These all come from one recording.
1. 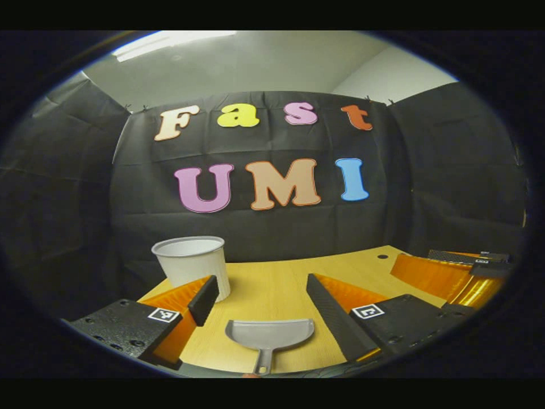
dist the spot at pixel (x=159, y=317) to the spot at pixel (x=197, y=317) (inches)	1.3
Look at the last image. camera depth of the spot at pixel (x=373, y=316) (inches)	2.3
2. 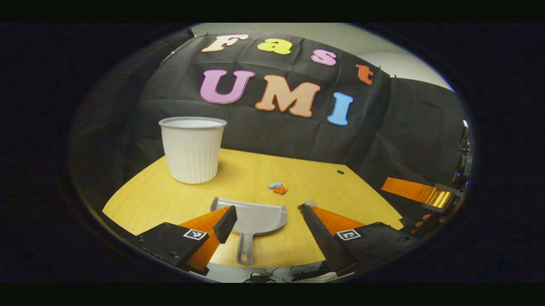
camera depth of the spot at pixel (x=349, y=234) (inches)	2.4
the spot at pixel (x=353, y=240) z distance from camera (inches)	2.1
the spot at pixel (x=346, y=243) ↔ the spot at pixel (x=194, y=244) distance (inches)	3.4
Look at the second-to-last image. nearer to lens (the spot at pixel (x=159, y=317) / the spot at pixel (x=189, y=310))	spot at pixel (x=159, y=317)
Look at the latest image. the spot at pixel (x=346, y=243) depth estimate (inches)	2.1
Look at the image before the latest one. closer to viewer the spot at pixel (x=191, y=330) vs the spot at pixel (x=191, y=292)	spot at pixel (x=191, y=330)
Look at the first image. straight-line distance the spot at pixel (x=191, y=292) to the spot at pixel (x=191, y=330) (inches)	1.2
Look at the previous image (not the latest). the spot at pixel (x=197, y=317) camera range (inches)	3.3
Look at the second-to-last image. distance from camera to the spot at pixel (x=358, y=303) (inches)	3.3
